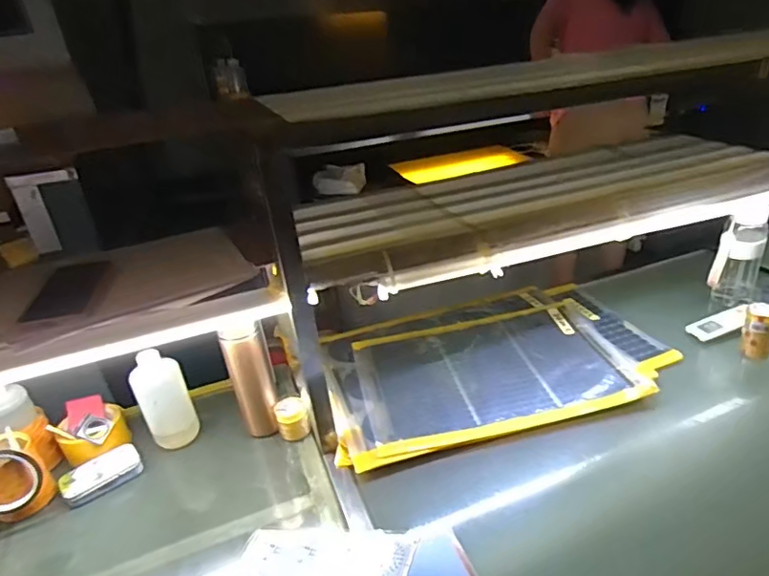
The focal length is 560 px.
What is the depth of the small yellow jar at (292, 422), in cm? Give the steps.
Opposite edges: (292, 396), (292, 442)
Actual size ≈ 7.5 cm
Apparent size = 442 − 396 = 46 px
Distance from the camera = focal length × actual size / apparent size = 560 × 7.5 / 46 = 91.3 cm
